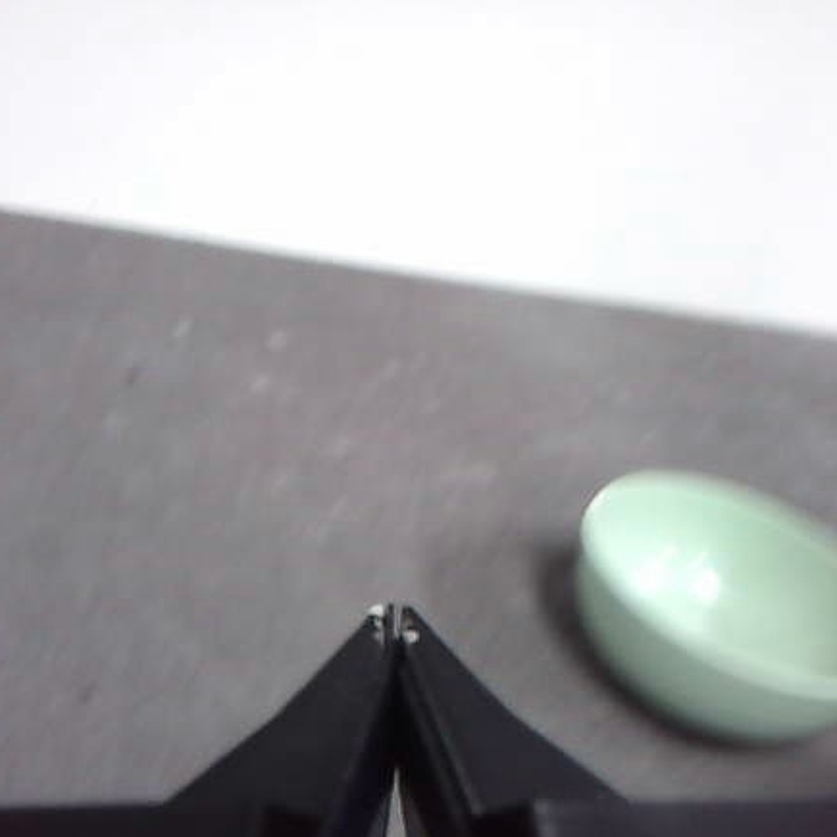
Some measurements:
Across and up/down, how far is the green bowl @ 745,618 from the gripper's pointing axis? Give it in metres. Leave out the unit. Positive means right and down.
+0.166, +0.143
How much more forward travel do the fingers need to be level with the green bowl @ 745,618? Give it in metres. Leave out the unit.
0.247
